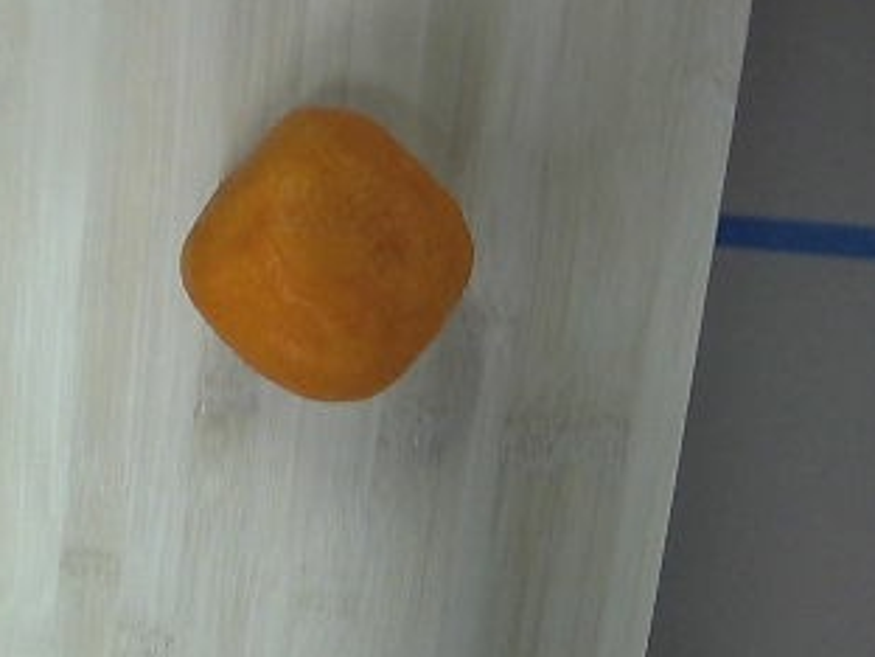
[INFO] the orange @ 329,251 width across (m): 0.07
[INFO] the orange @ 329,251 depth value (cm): 32
